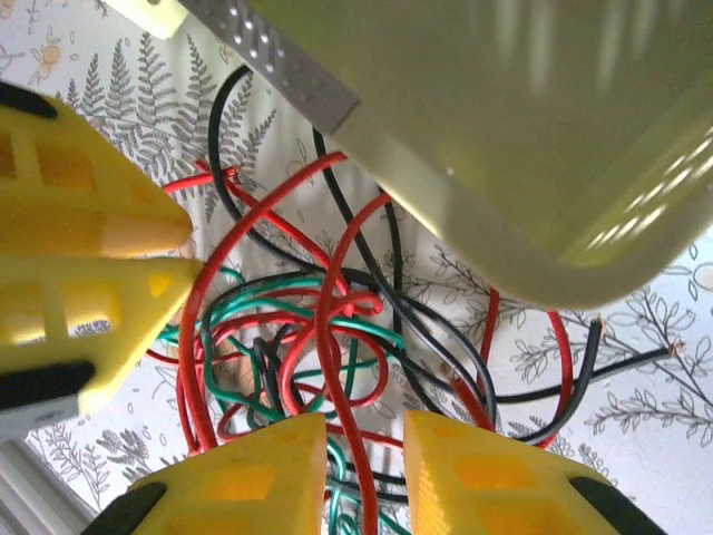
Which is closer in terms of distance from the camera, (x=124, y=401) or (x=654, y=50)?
(x=654, y=50)

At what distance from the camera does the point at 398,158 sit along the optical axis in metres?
0.09

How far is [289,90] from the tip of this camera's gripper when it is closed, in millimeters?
78

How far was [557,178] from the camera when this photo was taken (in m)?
0.15

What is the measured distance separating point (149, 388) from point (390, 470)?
0.409ft

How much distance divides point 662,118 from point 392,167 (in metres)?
0.11

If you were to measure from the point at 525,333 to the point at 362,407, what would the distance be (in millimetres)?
69

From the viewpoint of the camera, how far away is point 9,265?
7.2 cm

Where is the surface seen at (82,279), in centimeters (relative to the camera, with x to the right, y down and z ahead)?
(-5.2, 0.2, 8.1)

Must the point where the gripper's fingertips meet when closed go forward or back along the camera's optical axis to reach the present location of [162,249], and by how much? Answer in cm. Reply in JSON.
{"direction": "forward", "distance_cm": 2.1}

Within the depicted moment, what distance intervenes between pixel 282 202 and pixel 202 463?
0.456ft

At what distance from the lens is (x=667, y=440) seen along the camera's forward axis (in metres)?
0.14

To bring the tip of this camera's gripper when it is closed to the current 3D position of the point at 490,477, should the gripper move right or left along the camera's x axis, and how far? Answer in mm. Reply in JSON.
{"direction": "right", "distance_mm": 21}

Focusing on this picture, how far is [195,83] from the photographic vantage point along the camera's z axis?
0.21m

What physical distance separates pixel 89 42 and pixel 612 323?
0.29 metres

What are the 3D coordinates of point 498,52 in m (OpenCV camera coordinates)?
(0.053, -0.081, 0.163)

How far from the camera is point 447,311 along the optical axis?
0.17m

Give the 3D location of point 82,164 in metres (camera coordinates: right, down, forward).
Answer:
(-0.060, -0.022, 0.094)

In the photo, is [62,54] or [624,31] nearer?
[624,31]

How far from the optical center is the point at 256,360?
7.35 inches

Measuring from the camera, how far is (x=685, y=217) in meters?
0.07

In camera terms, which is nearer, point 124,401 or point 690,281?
point 690,281

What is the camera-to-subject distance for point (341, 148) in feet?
0.31

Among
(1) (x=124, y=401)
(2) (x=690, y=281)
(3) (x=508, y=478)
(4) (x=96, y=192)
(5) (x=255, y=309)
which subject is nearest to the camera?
(3) (x=508, y=478)

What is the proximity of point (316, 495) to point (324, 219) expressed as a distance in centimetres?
12.5

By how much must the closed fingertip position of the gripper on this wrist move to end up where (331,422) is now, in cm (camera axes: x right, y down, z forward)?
(-1.3, 2.7, 8.1)

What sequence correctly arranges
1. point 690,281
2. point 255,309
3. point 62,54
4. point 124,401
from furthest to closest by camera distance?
point 62,54 > point 124,401 > point 255,309 > point 690,281
